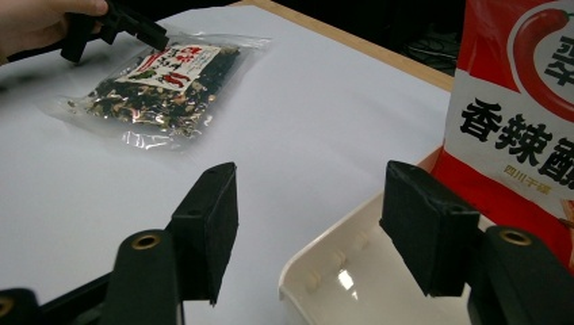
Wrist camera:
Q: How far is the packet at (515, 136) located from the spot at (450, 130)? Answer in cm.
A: 4.5
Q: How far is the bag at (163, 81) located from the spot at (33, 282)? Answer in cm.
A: 24.4
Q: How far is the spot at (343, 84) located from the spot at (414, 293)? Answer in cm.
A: 28.0
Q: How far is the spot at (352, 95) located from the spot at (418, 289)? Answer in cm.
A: 25.2
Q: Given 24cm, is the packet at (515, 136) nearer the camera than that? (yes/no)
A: Yes
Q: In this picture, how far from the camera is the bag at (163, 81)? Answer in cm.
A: 36.8
